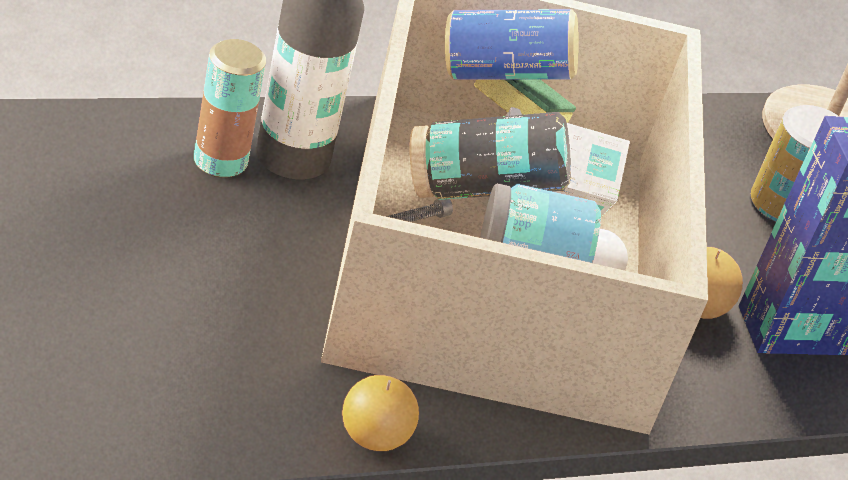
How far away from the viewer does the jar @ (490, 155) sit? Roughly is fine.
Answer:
5 ft.
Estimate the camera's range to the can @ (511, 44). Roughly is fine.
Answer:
5 ft.
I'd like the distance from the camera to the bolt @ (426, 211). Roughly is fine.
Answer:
6 ft.
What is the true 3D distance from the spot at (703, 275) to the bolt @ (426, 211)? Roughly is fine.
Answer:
1 ft.
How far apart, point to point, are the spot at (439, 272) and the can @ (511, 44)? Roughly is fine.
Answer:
1 ft.
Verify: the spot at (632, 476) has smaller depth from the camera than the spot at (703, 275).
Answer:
Nope.
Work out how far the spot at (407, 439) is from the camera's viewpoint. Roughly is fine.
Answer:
5 ft.
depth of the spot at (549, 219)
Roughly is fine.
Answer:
5 ft.
